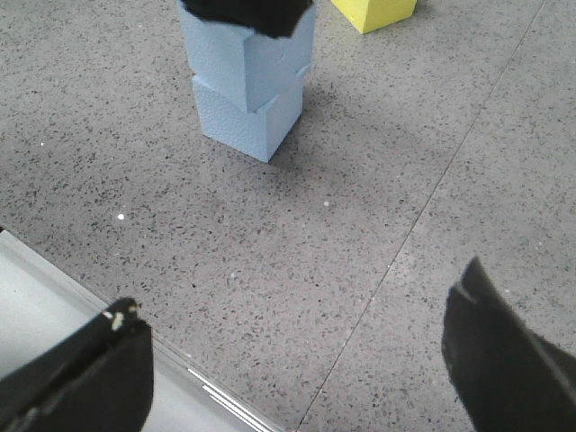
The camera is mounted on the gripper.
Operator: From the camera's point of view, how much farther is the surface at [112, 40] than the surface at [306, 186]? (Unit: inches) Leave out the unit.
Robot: 2.8
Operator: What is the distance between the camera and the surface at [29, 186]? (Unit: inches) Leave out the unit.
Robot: 12.8
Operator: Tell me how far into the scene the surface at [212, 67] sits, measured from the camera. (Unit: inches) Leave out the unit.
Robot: 11.1
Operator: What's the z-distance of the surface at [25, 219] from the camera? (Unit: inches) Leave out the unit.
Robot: 12.3
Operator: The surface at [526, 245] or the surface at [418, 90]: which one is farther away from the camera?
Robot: surface at [418, 90]
